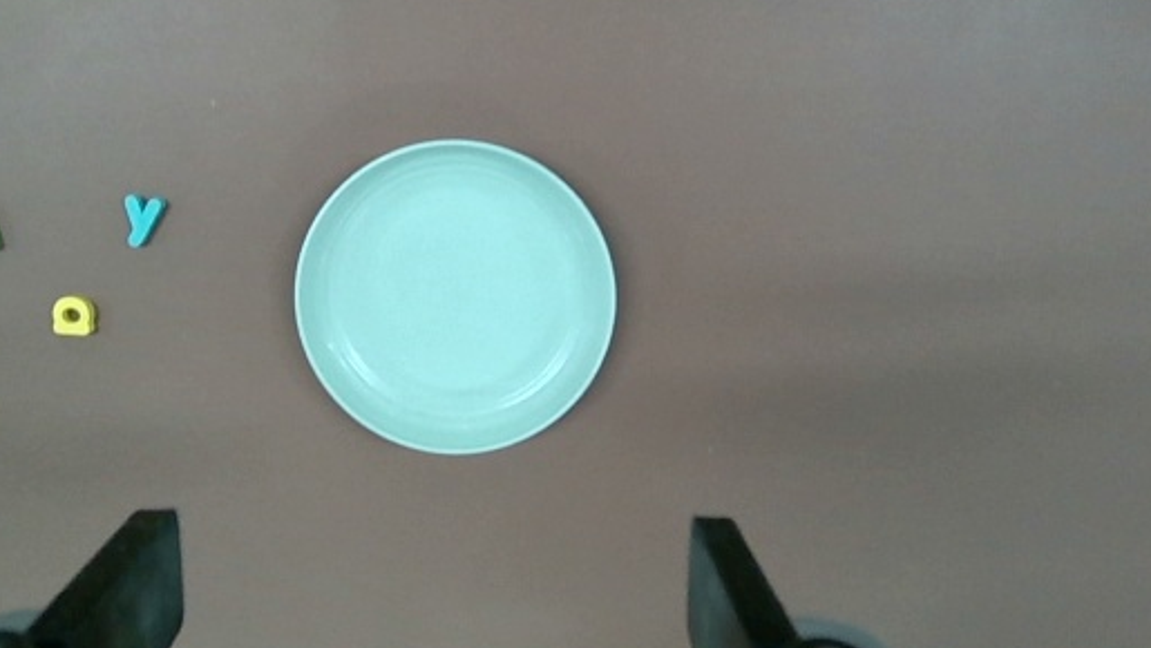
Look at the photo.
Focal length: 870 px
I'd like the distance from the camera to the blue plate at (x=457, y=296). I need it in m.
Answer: 0.556
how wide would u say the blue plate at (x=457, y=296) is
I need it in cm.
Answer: 19.8
